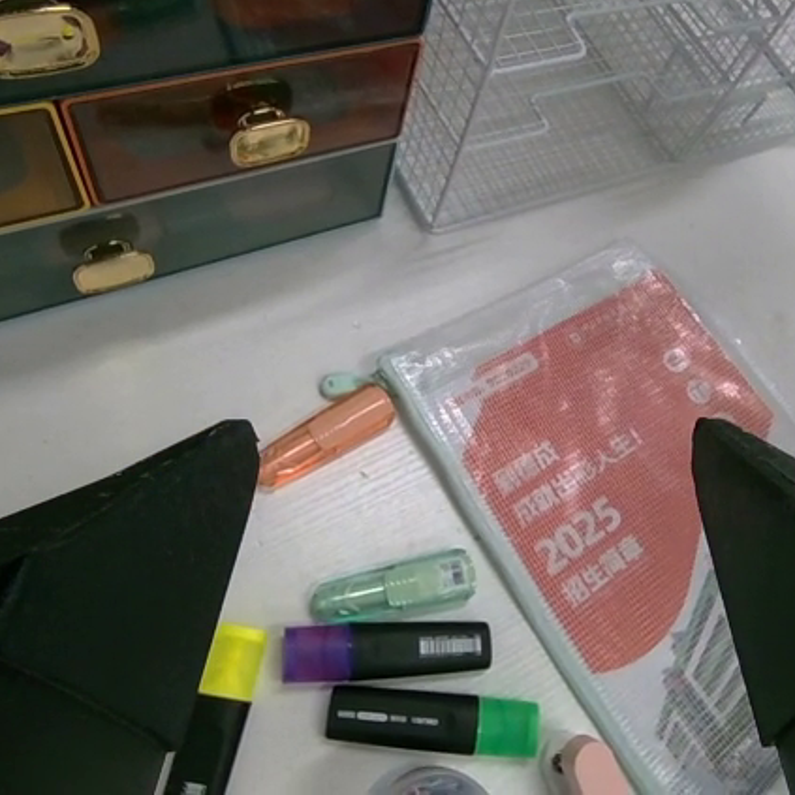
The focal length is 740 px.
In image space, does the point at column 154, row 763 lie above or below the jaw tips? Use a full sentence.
The point at column 154, row 763 appears below the jaw tips in the photo.
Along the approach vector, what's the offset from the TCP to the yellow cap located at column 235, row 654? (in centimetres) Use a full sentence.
Along the gripper's pointing direction, the yellow cap located at column 235, row 654 lies ahead of the fingertips by 2.5 centimetres.
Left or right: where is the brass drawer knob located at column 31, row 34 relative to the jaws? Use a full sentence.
To center on the brass drawer knob located at column 31, row 34, the arm must translate left.
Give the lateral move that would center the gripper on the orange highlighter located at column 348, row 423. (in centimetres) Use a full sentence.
Centering the tool tip on the orange highlighter located at column 348, row 423 calls for a sideways translation of 7.7 centimetres to the left.
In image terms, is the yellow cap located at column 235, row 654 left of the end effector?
yes
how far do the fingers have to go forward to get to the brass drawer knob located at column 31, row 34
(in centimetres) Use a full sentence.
The forward distance from the fingertips along the tool axis to the brass drawer knob located at column 31, row 34 is 15.6 centimetres.
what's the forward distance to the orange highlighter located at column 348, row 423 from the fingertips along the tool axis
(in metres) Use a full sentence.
Along the gripper's pointing direction, the orange highlighter located at column 348, row 423 lies ahead of the fingertips by 0.147 metres.
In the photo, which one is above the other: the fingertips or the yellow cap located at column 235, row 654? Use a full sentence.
The fingertips appear above the yellow cap located at column 235, row 654 in the photo.
